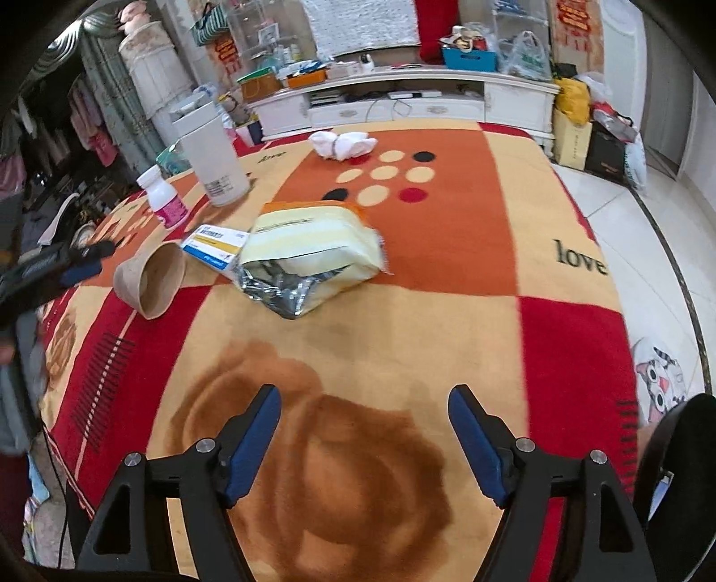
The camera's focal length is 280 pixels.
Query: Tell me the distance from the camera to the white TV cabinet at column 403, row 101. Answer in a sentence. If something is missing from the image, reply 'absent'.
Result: The white TV cabinet at column 403, row 101 is at a depth of 1207 mm.
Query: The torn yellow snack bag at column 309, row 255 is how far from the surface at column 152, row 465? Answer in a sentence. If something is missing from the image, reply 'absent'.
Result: The torn yellow snack bag at column 309, row 255 lies at a distance from the surface at column 152, row 465 of about 132 mm.
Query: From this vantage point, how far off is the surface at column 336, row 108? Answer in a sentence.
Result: The range from the camera to the surface at column 336, row 108 is 1345 mm.
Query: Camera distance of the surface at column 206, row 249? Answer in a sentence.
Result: The surface at column 206, row 249 appears at a camera distance of 240 mm.
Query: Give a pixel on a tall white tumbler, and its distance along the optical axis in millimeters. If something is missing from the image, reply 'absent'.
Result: column 215, row 155, 276 mm
